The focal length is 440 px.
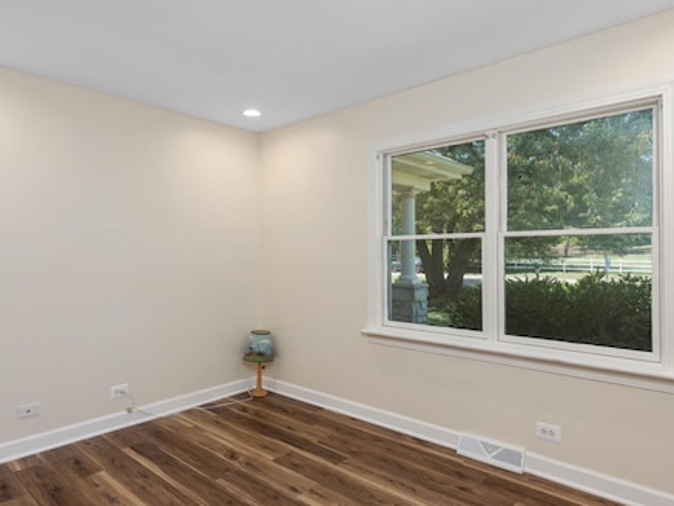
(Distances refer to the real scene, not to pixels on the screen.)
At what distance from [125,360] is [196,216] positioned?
1.38 meters

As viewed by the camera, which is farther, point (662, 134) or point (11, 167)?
point (11, 167)

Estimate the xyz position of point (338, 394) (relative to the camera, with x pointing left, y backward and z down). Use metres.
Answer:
(-0.01, -3.87, 1.25)

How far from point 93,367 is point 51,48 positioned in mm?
2255

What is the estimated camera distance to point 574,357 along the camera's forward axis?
8.84ft

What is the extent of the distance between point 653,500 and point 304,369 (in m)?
2.66

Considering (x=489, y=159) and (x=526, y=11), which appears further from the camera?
(x=489, y=159)

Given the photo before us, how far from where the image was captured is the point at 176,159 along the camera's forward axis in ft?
12.7

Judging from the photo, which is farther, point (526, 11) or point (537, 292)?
point (537, 292)

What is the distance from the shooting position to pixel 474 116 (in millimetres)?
3100

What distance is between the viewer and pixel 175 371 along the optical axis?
3.82 meters

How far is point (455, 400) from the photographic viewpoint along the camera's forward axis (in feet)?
10.4

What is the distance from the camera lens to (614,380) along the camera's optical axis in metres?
2.54

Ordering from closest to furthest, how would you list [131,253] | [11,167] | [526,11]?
[526,11]
[11,167]
[131,253]

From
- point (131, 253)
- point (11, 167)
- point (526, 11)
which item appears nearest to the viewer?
point (526, 11)

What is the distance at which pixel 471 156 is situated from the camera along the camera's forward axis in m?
3.24

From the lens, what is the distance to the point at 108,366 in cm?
339

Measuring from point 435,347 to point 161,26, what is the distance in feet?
8.98

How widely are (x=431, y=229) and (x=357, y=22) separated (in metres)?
1.63

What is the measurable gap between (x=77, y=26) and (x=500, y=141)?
8.83 ft

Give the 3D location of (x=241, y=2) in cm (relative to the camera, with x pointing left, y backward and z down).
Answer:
(49, -223, -127)

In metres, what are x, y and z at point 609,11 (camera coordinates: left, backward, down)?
(-1.43, -2.39, -1.27)

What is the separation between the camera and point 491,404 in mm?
2997
